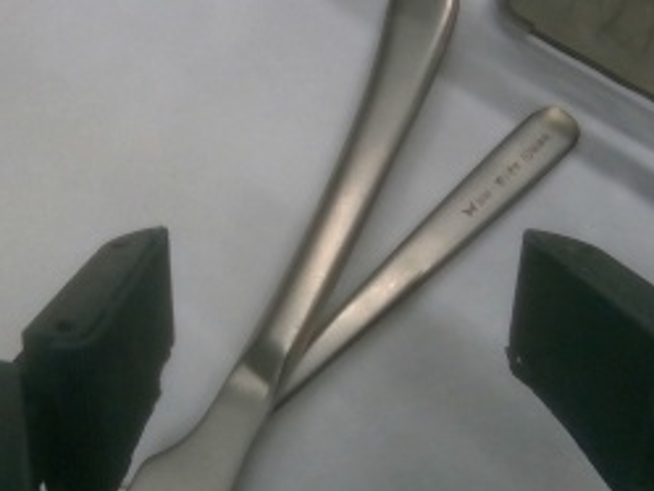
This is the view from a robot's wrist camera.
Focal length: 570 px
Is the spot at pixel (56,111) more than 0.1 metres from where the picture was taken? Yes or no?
yes
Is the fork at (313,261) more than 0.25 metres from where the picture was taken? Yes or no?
no
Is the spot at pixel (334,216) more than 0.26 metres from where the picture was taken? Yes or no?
no
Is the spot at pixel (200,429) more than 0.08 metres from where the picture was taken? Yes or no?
yes
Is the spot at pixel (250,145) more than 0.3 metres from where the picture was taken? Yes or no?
no
